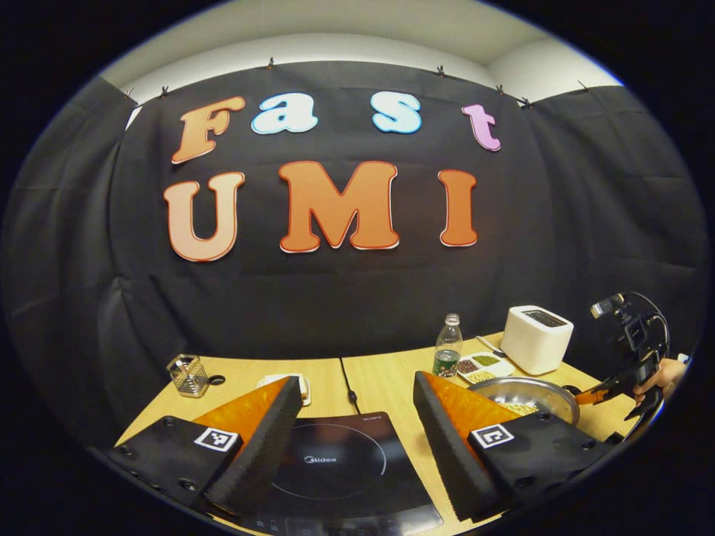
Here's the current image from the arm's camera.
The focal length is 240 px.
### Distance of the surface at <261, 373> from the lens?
The camera is 23.3in from the surface at <261, 373>.

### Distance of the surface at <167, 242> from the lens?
The camera is 24.6in from the surface at <167, 242>.

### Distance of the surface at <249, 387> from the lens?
The camera is 20.2in from the surface at <249, 387>.

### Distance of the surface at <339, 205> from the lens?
The camera is 26.8in from the surface at <339, 205>.

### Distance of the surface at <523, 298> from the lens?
The camera is 30.1in from the surface at <523, 298>.

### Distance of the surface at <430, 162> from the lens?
The camera is 26.9in from the surface at <430, 162>.

